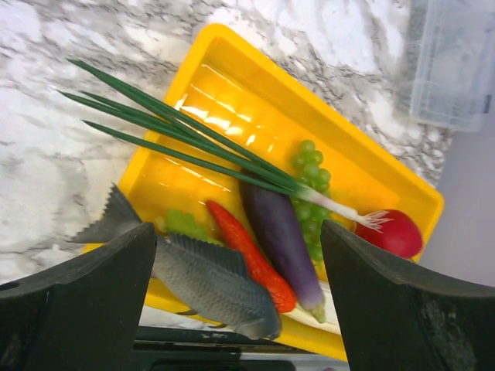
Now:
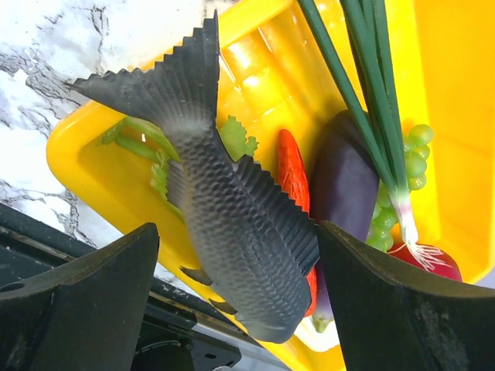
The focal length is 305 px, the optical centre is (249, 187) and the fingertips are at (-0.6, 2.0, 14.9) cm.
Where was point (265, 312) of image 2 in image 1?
[238, 314]
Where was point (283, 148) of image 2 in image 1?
[212, 211]
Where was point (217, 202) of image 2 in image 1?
[169, 263]
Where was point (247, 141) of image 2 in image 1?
[184, 217]
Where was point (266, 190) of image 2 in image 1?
[189, 243]
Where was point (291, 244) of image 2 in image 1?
[224, 266]
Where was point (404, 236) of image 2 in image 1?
[343, 215]
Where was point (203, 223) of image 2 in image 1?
[170, 279]
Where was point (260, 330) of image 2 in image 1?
[248, 329]
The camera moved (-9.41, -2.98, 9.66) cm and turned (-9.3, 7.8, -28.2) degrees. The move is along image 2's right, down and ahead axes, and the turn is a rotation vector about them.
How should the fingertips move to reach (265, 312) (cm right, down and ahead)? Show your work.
In image 1: (238, 314)
Lens distortion: small
Corrected for the turn = (238, 314) rotated by (9.3, -7.8, 28.2) degrees = (153, 234)
Disparity in x = 153 − 265 = -112 px
Pixels from centre = 153 − 249 = -96 px
Depth = (focal length × move right − pixels from centre × move ahead) / disparity = (305 × (-9.41) − (-96) × 9.66) / (-112) = (-2870.05 − (-927.36)) / (-112) = -1942.69 / (-112) = 17.3 cm
Right of the camera = (x − centre x) × depth / focal length = (265 − 249) × 17.3 / 305 = 0.9 cm
Down from the camera = (y − centre y) × depth / focal length = (312 − 187) × 17.3 / 305 = 7.1 cm
From the fingertips = (right, down, depth) − fingertips = (0.9, 7.1, 17.3) − (-0.6, 2.0, 14.9) = (1.5, 5.1, 2.4) cm
Between the fingers? no
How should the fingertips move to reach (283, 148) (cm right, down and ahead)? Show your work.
In image 1: (212, 211)
Lens distortion: small
Corrected for the turn = (212, 211) rotated by (9.3, -7.8, 28.2) degrees = (175, 132)
Disparity in x = 175 − 283 = -108 px
Pixels from centre = 175 − 249 = -74 px
Depth = (focal length × move right − pixels from centre × move ahead) / disparity = (305 × (-9.41) − (-74) × 9.66) / (-108) = (-2870.05 − (-714.84)) / (-108) = -2155.21 / (-108) = 20.0 cm
Right of the camera = (x − centre x) × depth / focal length = (283 − 249) × 20.0 / 305 = 2.2 cm
Down from the camera = (y − centre y) × depth / focal length = (148 − 187) × 20.0 / 305 = -2.6 cm
From the fingertips = (right, down, depth) − fingertips = (2.2, -2.6, 20.0) − (-0.6, 2.0, 14.9) = (2.8, -4.6, 5.1) cm
Between the fingers? no
